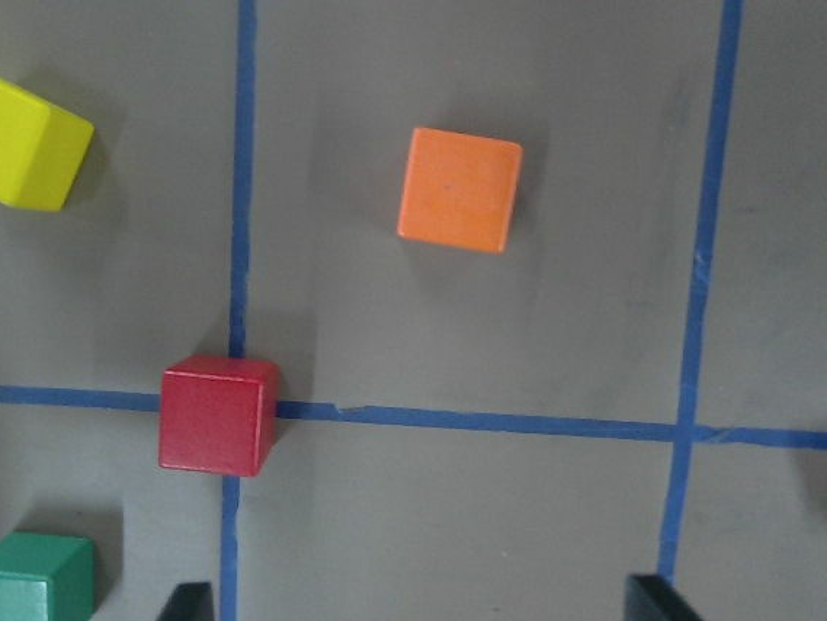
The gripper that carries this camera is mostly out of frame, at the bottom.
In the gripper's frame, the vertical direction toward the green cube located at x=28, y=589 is down.
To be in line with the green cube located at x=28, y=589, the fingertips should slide 181 mm left.
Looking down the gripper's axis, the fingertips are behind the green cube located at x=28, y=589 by 169 mm.
